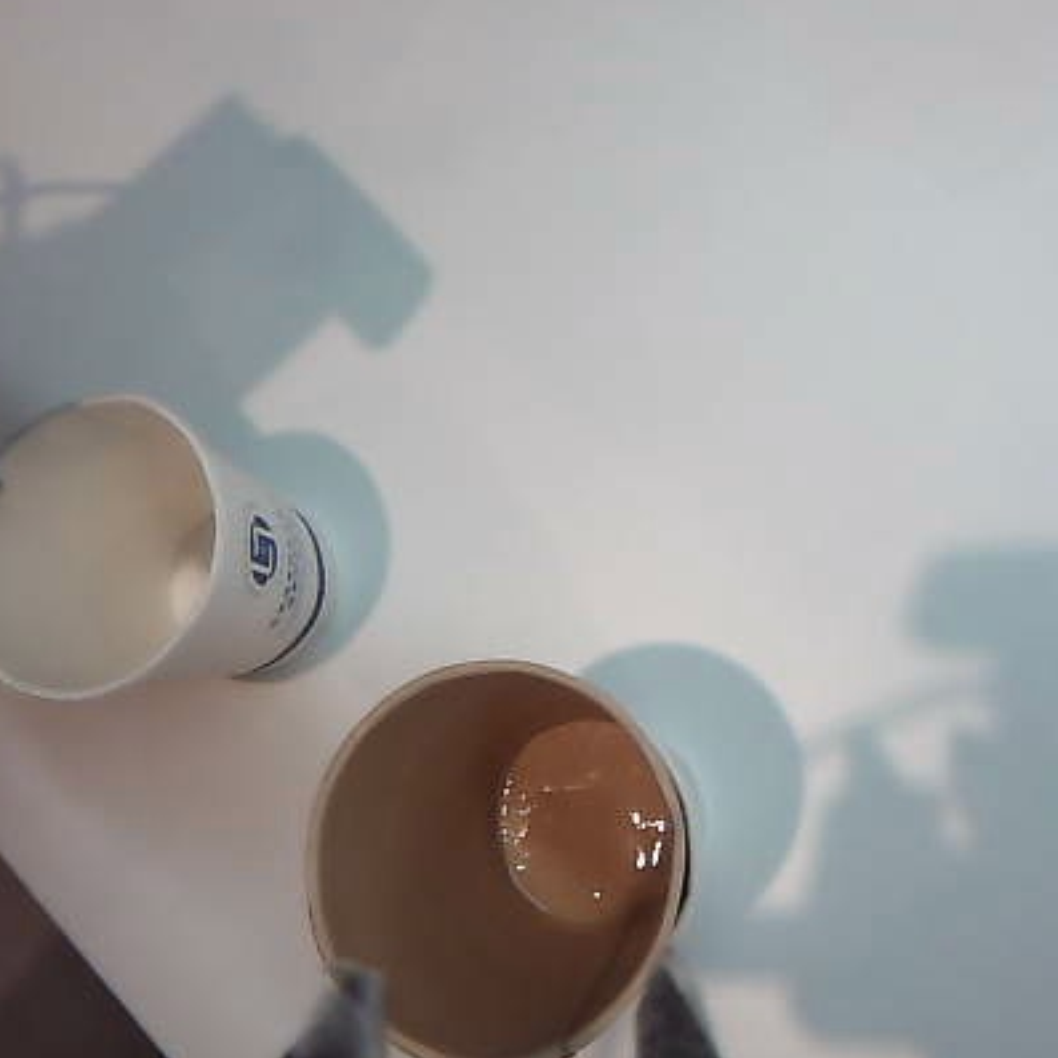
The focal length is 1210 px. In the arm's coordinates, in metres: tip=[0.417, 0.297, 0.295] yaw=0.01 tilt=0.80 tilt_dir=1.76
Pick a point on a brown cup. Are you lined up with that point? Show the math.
Brown cup: at (497, 896)
Going straight down, the gripper lands at: (766, 854)
Gap right in the picture ~ -0.064 m
Gap up in the picture ~ -0.010 m
Picture right, in the arm's axes = (cos(yaw), sin(yaw)) = (cos(0.01), sin(0.01)) = (1.000, 0.010)
Picture up, in the arm's axes = (-sin(yaw), cos(yaw)) = (-0.010, 1.000)
Move = gap right * picture right + gap up * picture up = -0.064 * (1.000, 0.010) + (-0.010) * (-0.010, 1.000) = (-0.064, -0.011) m
Target = tip + move = (0.417, 0.297) + (-0.064, -0.011) = (0.353, 0.286) m
Distance to move = sqrt((-0.064)**2 + (-0.011)**2) = 0.065 m
Lined up (within 0.02 m)? 0.065 >= 0.02, so no
